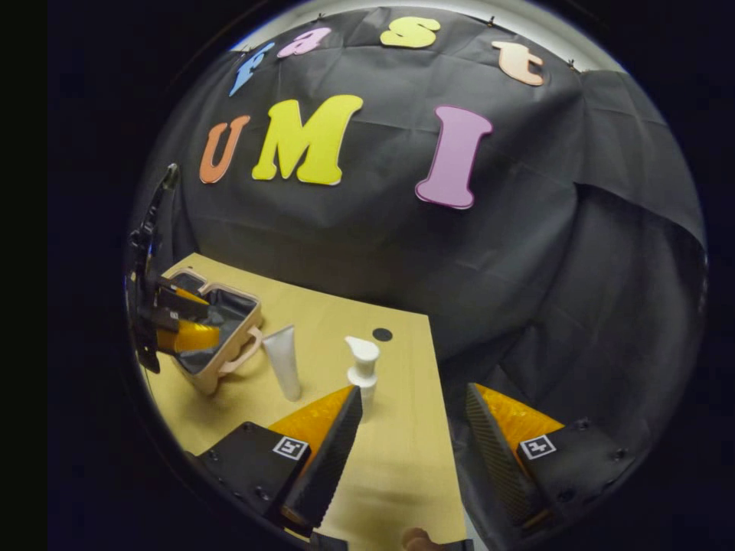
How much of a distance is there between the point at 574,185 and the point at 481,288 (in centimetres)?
53.8

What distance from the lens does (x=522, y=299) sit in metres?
0.763

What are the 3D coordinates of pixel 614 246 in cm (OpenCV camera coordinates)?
(70.6, -12.8, 46.8)

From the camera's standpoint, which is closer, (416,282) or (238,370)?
(238,370)

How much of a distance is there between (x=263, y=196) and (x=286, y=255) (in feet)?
0.785

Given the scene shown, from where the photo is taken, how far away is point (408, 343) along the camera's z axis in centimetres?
64.3

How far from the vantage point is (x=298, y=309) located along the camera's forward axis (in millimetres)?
699

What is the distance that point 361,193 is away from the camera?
2.300ft

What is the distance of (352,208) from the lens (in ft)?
2.366

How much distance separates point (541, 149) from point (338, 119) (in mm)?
633

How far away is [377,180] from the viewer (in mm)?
681

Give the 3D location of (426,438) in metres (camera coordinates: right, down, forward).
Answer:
(0.094, 0.330, 0.355)

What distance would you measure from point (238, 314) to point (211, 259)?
46.1 cm

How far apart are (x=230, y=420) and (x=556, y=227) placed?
1.027 metres

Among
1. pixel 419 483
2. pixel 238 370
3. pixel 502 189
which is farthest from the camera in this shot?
pixel 502 189

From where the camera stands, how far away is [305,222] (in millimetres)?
758

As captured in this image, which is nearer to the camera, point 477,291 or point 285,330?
point 285,330

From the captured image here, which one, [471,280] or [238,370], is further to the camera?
[471,280]

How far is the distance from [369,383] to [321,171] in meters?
0.660

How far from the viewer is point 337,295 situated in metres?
0.844

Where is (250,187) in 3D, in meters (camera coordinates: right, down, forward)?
(-0.401, -0.340, 0.737)

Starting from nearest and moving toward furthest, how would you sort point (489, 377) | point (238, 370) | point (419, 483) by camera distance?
point (419, 483) < point (238, 370) < point (489, 377)

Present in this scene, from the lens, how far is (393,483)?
0.841 feet
